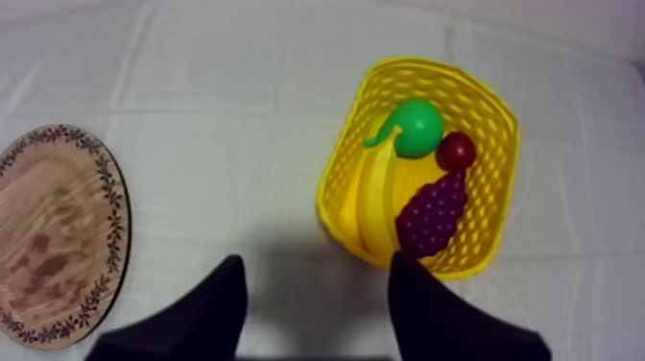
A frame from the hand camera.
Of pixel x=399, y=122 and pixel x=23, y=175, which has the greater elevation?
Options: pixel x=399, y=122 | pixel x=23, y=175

pixel x=399, y=122

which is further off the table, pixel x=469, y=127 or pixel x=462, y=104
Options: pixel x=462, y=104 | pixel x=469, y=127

pixel x=462, y=104

